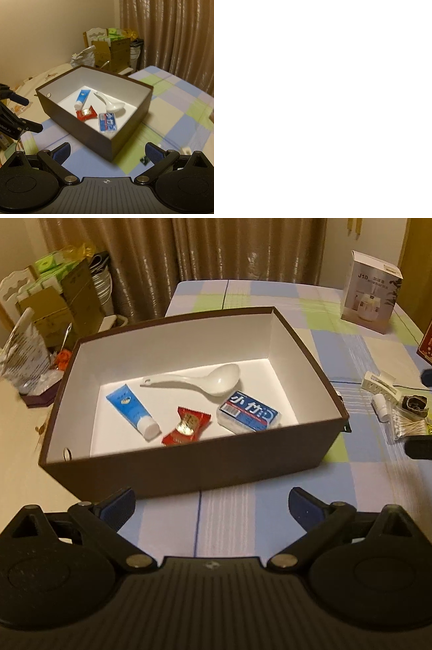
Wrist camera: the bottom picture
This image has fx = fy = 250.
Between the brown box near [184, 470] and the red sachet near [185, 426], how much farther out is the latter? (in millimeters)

82

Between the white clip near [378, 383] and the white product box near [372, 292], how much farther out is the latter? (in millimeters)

59

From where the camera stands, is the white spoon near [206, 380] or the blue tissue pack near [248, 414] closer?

blue tissue pack

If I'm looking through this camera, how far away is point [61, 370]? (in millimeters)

847

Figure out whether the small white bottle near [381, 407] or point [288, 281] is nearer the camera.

small white bottle near [381, 407]

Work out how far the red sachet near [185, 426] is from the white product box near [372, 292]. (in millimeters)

565

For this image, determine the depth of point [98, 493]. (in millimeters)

284

